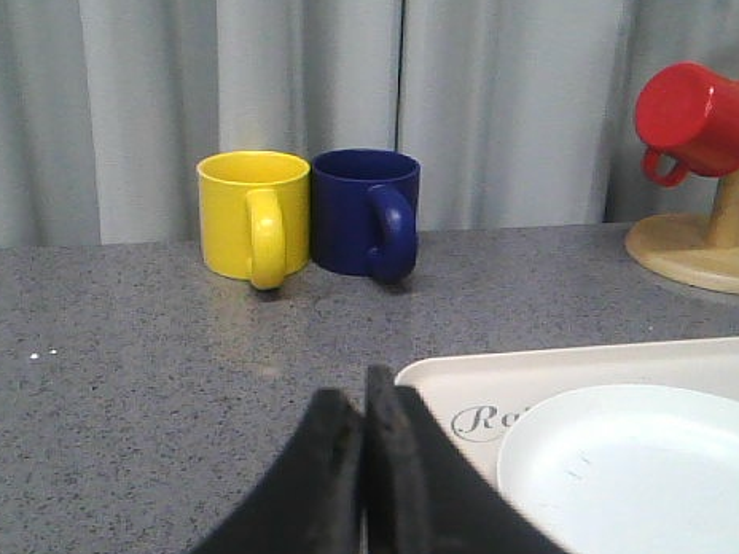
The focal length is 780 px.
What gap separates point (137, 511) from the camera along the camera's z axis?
1.239ft

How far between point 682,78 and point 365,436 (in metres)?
0.528

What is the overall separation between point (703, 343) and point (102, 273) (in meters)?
0.447

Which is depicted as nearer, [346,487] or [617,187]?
[346,487]

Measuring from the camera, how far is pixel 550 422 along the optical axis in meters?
0.427

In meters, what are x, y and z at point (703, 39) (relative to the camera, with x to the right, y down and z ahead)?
(0.291, -0.208, 0.685)

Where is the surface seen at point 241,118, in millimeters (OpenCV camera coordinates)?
(-108, -134, 655)

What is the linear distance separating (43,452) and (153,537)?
96 mm

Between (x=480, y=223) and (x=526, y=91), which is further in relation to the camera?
(x=480, y=223)

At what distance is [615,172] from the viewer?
735 millimetres

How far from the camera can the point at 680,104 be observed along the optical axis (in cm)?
56.0

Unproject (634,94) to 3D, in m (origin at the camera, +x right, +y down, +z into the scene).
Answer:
(0.238, -0.164, 0.705)

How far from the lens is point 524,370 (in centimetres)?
49.6

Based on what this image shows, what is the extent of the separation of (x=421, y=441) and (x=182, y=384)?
0.401 metres

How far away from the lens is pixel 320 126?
2.244 feet

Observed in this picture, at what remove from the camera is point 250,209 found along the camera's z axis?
0.572 metres

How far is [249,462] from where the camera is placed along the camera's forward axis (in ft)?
1.353

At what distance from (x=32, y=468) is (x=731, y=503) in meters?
0.351

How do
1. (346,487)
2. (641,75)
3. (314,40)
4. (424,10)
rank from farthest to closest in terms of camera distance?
(641,75)
(314,40)
(424,10)
(346,487)

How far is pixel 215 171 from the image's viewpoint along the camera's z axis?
63.4 cm

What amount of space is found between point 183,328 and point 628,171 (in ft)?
1.450

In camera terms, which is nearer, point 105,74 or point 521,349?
point 521,349

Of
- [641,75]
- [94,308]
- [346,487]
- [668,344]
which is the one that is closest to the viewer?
[346,487]
